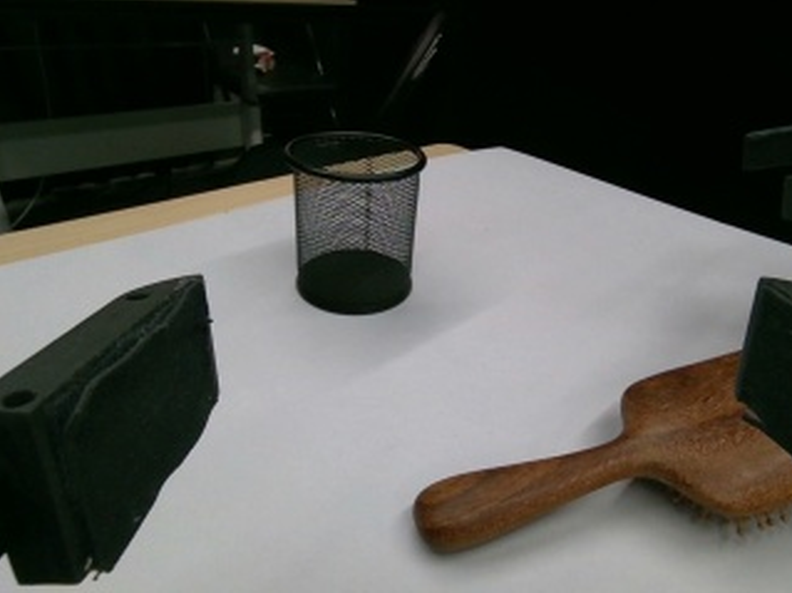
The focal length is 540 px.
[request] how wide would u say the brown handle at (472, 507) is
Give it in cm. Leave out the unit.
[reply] 2.3
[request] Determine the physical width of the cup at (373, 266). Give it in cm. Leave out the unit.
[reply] 7.5
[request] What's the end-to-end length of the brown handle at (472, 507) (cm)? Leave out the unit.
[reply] 10.5
